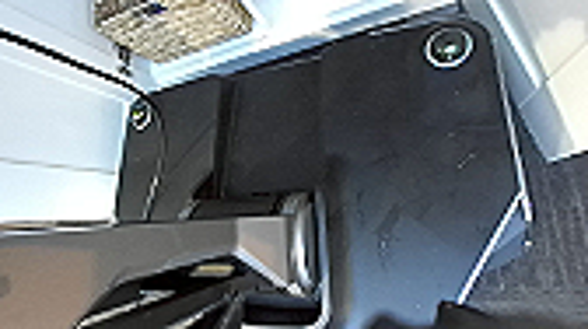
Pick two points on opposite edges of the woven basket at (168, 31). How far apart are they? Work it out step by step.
Real size ≈ 34.4 cm
Endpoints: (99, 31), (250, 31)
Size in the image = 250 - 99 = 151 px
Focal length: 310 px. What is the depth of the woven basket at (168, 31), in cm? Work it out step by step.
Depth = focal length * real size / size in the image = 310 * 34.4 / 151 = 70.6 cm
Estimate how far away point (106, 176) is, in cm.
70.9
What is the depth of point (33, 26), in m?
0.612
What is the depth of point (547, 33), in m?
0.385
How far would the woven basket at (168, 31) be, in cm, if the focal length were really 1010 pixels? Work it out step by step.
Depth = focal length * real size / size in the image = 1010 * 34.4 / 151 = 230.1 cm
